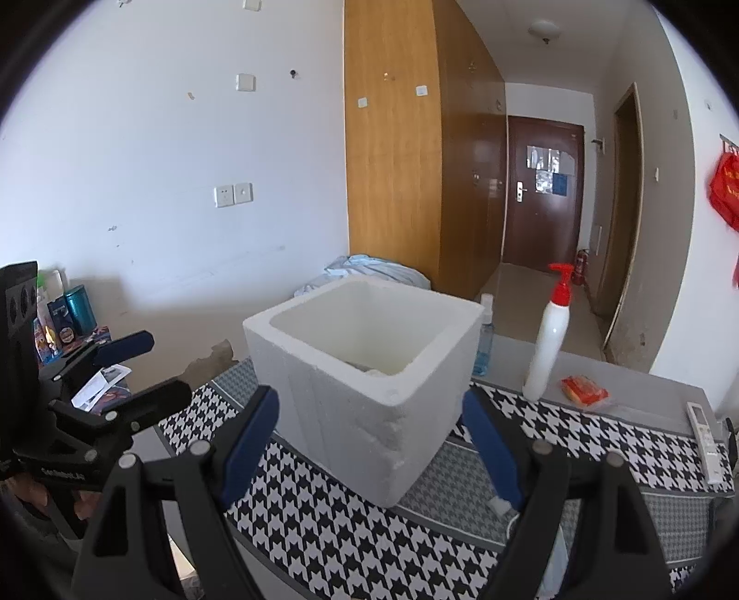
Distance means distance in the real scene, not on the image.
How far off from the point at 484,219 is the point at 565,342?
4.071ft

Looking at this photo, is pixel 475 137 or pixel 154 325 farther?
pixel 475 137

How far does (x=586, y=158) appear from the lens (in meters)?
2.302

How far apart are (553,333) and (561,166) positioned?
3630 mm

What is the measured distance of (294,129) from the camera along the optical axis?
1139mm

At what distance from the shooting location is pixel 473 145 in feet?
5.290

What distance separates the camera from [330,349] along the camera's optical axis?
346 millimetres

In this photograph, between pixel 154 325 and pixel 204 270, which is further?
pixel 204 270

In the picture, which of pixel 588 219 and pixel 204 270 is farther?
pixel 588 219

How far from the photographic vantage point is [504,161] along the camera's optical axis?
108.45 inches

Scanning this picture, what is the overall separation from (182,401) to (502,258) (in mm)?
3983

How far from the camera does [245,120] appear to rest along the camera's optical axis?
0.916 m

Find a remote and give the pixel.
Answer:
(705, 432)

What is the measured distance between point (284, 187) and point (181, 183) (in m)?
0.521

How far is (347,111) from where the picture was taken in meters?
1.344

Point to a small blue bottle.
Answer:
[483,342]

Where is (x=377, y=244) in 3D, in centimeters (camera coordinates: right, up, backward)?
(4.2, 41.0, -162.8)

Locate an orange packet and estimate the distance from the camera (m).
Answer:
[584, 391], 0.325 m

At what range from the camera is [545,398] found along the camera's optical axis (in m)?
0.357

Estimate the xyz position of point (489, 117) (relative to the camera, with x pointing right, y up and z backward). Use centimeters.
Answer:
(107.2, 176.3, -192.2)
